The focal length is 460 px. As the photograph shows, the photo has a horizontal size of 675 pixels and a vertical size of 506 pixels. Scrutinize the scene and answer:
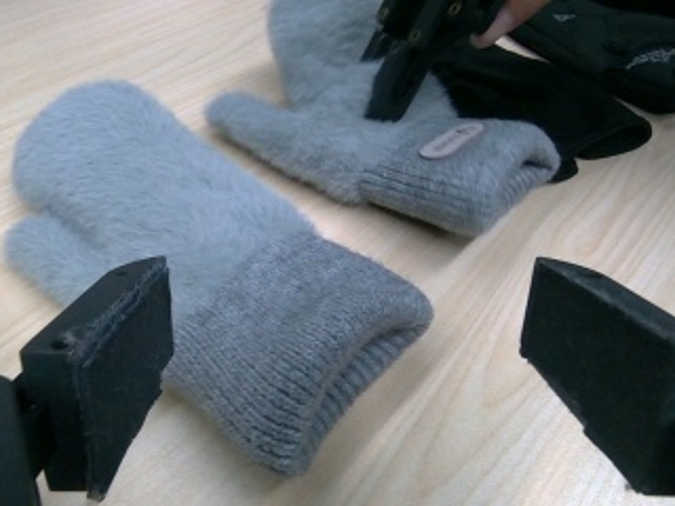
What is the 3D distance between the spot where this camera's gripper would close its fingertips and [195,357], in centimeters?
6.3

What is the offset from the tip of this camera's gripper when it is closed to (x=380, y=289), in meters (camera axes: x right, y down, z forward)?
(0.012, 0.005, 0.046)

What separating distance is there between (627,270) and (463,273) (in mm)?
75

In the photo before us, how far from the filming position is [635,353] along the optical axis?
0.074 metres

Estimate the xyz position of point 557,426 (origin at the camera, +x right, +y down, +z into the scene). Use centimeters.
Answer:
(7.7, 6.1, 16.5)

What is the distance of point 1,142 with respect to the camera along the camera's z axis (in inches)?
10.18

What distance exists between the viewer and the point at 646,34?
0.341 metres

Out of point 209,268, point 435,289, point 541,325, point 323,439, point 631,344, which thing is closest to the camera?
point 631,344

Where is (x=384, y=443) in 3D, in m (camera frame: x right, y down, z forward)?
(0.016, 0.065, 0.158)

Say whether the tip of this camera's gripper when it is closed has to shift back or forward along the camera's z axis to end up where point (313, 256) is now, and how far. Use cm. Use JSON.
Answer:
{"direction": "forward", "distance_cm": 6.2}

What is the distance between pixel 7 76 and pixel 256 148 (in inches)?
8.26

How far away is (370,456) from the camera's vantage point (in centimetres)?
15.5

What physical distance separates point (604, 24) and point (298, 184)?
283mm

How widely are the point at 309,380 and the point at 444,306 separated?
0.083 metres

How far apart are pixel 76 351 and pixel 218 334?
9.0cm

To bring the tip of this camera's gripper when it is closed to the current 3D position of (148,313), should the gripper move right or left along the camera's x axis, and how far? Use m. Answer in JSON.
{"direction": "left", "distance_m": 0.037}

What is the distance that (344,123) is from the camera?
0.778 ft

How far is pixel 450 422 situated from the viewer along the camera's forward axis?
164 millimetres

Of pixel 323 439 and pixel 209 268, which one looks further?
pixel 209 268

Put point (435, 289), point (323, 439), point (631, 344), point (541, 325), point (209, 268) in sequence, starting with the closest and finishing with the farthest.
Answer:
point (631, 344)
point (541, 325)
point (323, 439)
point (209, 268)
point (435, 289)

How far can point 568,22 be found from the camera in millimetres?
355

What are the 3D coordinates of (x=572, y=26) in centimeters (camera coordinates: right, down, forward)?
(17.5, -16.9, 35.1)

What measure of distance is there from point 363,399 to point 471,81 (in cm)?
22.7

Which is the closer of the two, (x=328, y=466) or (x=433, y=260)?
(x=328, y=466)

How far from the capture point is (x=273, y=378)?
135mm

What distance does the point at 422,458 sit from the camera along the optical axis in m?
0.155

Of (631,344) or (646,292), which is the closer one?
(631,344)
